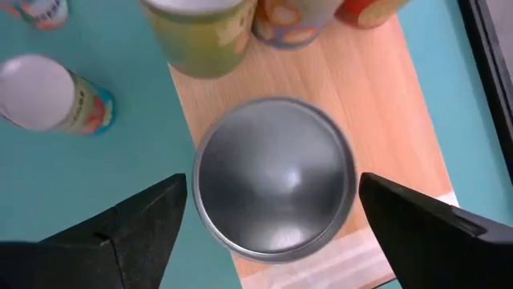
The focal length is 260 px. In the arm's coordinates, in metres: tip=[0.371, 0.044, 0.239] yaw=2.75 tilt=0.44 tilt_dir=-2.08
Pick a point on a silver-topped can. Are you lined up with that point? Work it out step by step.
Silver-topped can: pixel (272, 185)
Going straight down, the gripper lands at: (275, 184)
Error right in the image ~ -0.001 m
Error up in the image ~ 0.000 m
Image right, in the arm's axes = (cos(yaw), sin(yaw)) = (cos(2.75), sin(2.75)) = (-0.924, 0.382)
Image up, in the arm's axes = (-sin(yaw), cos(yaw)) = (-0.382, -0.924)
Move = error right * image right + error up * image up = -0.001 * (-0.924, 0.382) + 0.000 * (-0.382, -0.924) = (0.001, 0.000) m
New position = tip + move = (0.371, 0.044) + (0.001, 0.000) = (0.372, 0.044) m
Length of the move = sqrt(0.001**2 + 0.000**2) = 0.001 m
Lined up (within 0.02 m)? 0.001 < 0.02, so yes
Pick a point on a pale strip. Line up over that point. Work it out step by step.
Pale strip: pixel (337, 269)
Going straight down, the gripper lands at: (275, 184)
Error right in the image ~ 0.061 m
Error up in the image ~ -0.074 m
Image right, in the arm's axes = (cos(yaw), sin(yaw)) = (cos(2.75), sin(2.75)) = (-0.924, 0.382)
Image up, in the arm's axes = (-sin(yaw), cos(yaw)) = (-0.382, -0.924)
Move = error right * image right + error up * image up = 0.061 * (-0.924, 0.382) + (-0.074) * (-0.382, -0.924) = (-0.028, 0.092) m
New position = tip + move = (0.371, 0.044) + (-0.028, 0.092) = (0.343, 0.136) m
Length of the move = sqrt((-0.028)**2 + 0.092**2) = 0.096 m
Lined up already (within 0.02 m)? 0.096 >= 0.02, so no
